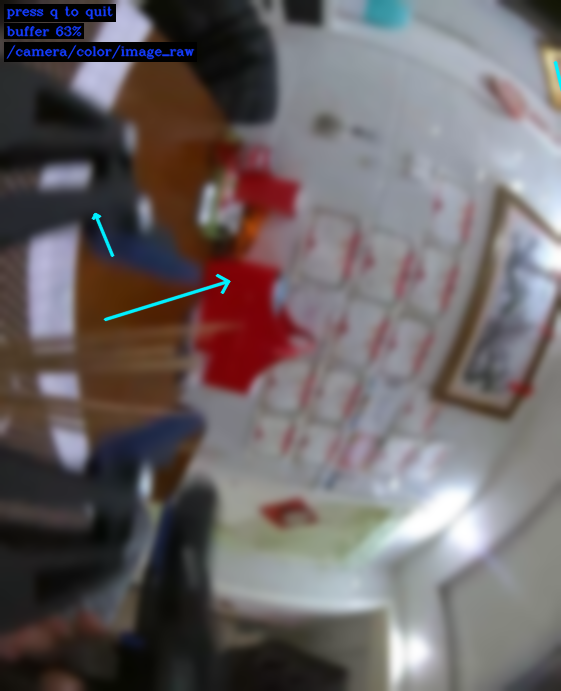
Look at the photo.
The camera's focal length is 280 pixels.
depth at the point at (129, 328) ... 16.6 inches.
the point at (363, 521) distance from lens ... 55.3 inches.
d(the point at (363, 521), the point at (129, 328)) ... 66.1 inches.
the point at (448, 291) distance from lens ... 34.7 inches.
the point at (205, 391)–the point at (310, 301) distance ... 22.7 inches.
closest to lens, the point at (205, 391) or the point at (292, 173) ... The point at (292, 173).
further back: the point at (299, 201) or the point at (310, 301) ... The point at (310, 301).
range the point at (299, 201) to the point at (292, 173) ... 4.0 inches.
